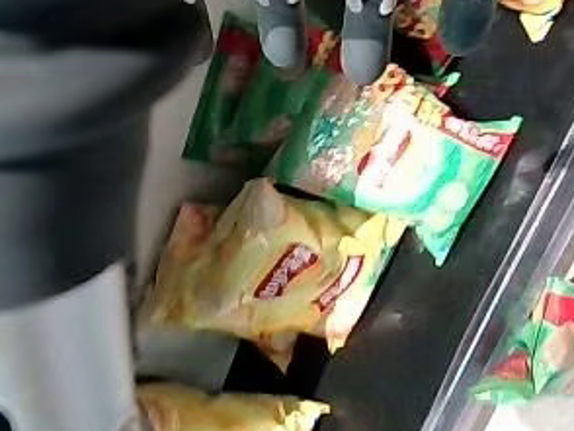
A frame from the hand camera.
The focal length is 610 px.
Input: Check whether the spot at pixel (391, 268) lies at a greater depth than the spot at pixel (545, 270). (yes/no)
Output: yes
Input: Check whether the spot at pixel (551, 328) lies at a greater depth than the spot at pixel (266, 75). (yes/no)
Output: no
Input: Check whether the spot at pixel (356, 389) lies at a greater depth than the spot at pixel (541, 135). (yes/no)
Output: yes
